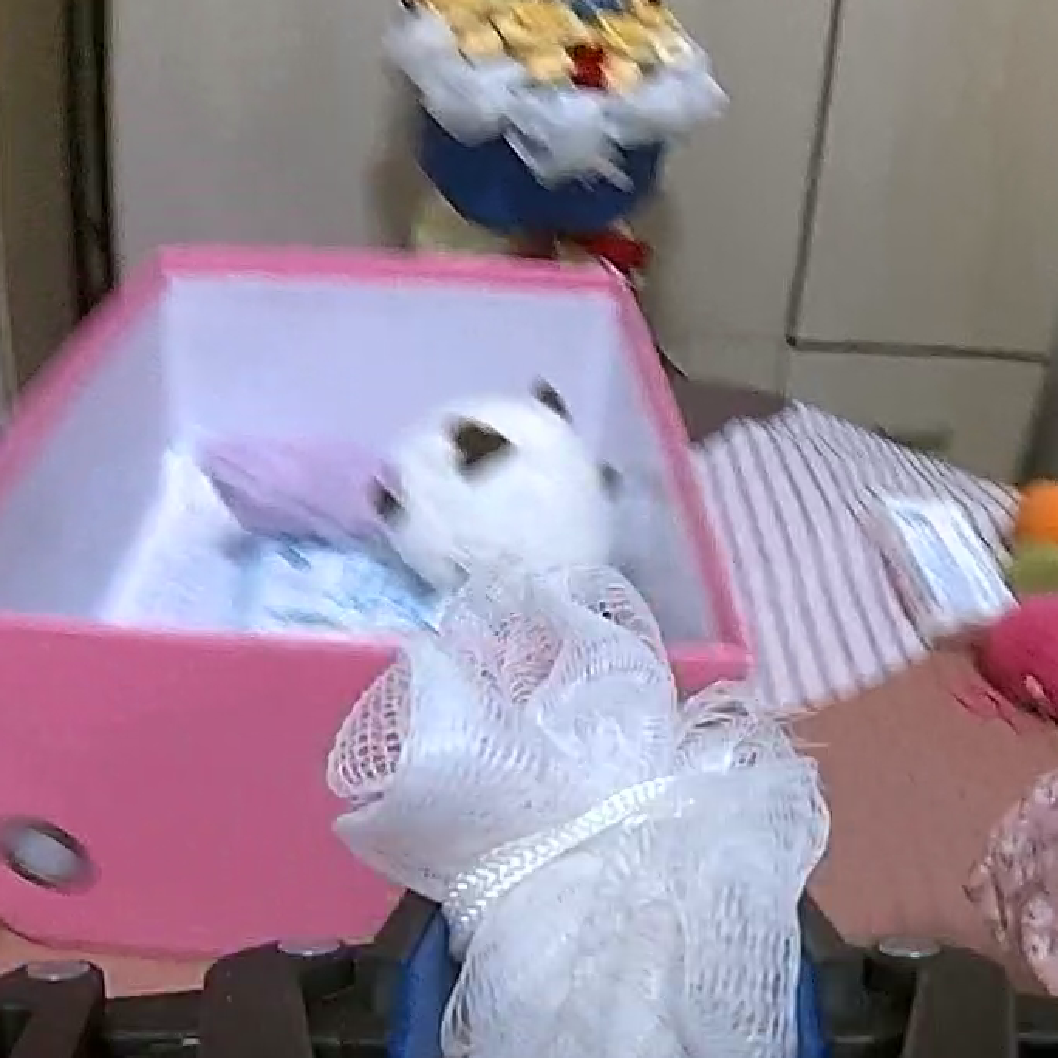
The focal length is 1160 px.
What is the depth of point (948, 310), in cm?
123.1
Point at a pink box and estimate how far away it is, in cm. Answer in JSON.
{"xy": [124, 778], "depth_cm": 25.6}
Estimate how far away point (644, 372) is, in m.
0.408
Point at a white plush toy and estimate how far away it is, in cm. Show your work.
Location: (494, 484)
Edges: (376, 505), (604, 469)
Apparent size = √((604 − 376)² + (505 − 469)²) = 231 px
Physical size ≈ 8.0 cm
Distance = focal length × physical size ÷ apparent size = 1160 × 8.0 ÷ 231 = 40.2 cm
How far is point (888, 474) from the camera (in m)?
0.612
